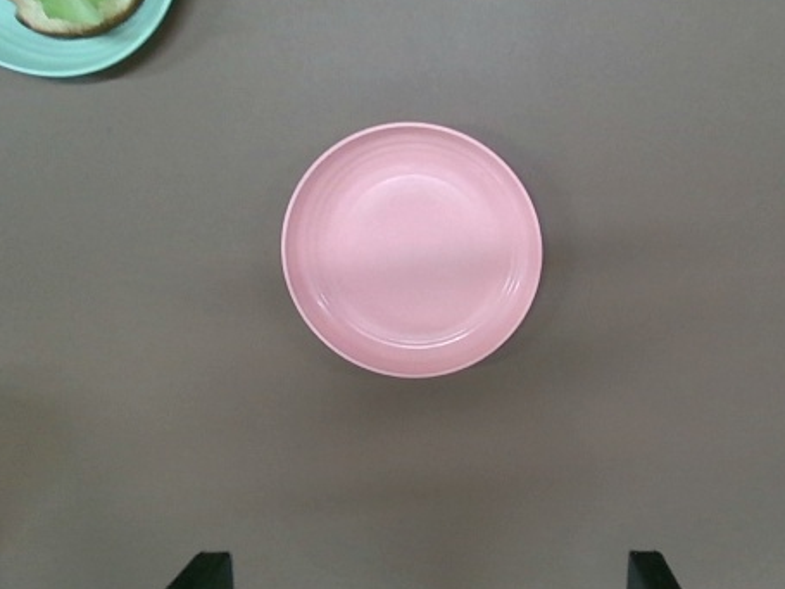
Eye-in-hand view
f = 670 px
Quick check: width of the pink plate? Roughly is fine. 8 in
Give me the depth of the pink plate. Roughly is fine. 21 in
